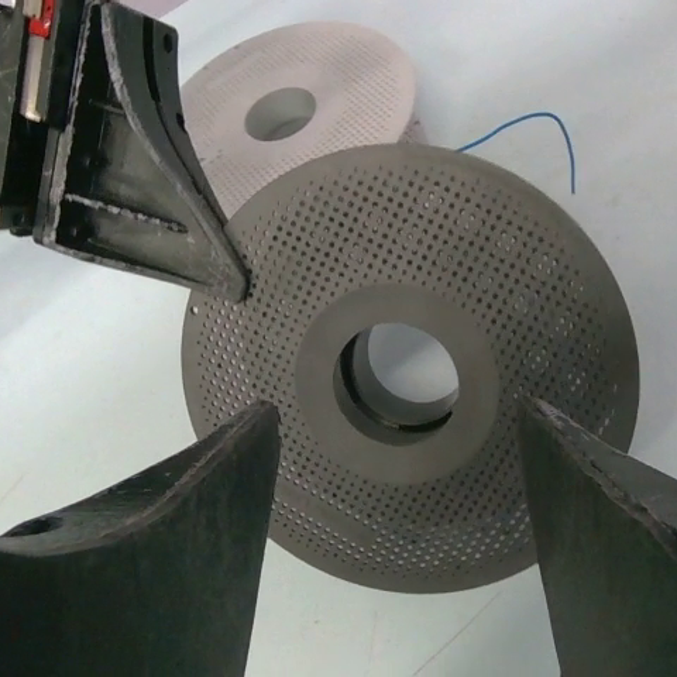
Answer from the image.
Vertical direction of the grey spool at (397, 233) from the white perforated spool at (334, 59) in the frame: down
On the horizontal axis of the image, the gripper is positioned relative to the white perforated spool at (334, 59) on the right.
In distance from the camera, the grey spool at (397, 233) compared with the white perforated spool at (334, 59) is closer.
